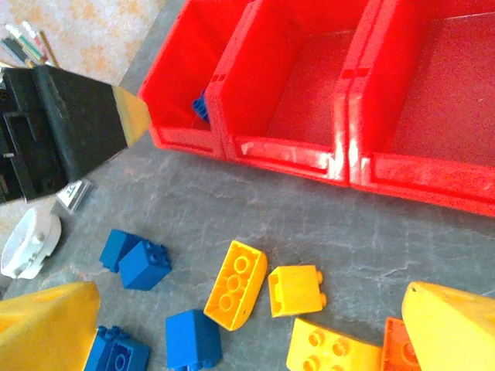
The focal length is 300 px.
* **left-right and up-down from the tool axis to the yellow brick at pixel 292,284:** right: 0.03 m / down: 0.09 m
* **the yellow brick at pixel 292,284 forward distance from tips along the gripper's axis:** 0.09 m
